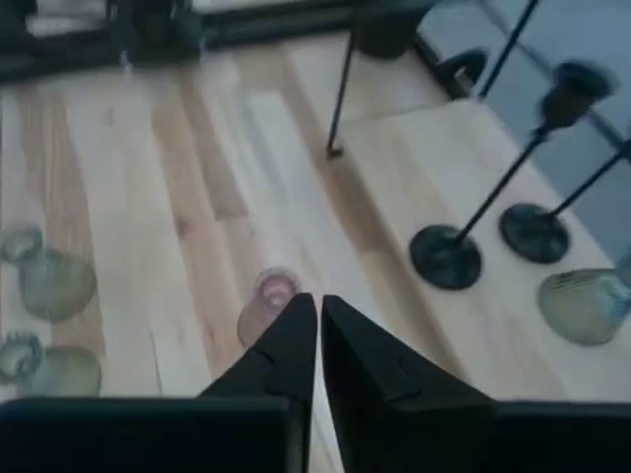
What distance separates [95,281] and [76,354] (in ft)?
0.261

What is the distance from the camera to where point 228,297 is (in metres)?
0.421

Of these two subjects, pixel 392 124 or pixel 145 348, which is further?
pixel 392 124

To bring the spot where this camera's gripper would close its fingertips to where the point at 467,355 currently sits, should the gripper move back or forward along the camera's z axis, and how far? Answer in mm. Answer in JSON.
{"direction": "forward", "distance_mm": 262}

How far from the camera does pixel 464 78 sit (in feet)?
2.050

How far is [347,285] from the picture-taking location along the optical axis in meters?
0.445

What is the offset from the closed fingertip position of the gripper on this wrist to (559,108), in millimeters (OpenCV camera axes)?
(138, -92, 146)

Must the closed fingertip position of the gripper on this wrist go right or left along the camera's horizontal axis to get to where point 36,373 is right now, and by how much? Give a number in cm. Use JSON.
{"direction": "left", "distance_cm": 20.4}

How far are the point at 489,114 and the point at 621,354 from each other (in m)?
0.298

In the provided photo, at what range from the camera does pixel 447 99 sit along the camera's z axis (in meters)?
0.620

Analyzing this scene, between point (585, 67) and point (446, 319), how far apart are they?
0.220 metres

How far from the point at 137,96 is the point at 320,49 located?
0.928 ft

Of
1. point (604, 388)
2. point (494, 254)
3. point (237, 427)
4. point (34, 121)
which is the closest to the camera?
point (237, 427)

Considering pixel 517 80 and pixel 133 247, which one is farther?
pixel 517 80

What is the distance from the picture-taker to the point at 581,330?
1.239 ft

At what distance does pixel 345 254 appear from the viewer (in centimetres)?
46.4

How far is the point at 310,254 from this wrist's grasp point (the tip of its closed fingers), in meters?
0.349

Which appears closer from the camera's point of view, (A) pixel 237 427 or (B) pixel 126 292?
(A) pixel 237 427

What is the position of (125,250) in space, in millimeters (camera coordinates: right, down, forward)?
(-201, 15, 434)

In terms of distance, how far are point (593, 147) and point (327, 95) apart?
1763 mm

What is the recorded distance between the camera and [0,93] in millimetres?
529

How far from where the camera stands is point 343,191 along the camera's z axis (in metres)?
0.511

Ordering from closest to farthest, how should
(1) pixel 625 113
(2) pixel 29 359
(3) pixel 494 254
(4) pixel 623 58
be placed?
1. (2) pixel 29 359
2. (3) pixel 494 254
3. (1) pixel 625 113
4. (4) pixel 623 58

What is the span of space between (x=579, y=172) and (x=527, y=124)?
0.994 feet

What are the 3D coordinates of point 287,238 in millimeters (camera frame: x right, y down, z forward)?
(-32, 2, 466)

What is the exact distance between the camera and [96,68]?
573mm

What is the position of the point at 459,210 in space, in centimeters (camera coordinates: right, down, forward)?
(14.8, -2.6, 45.5)
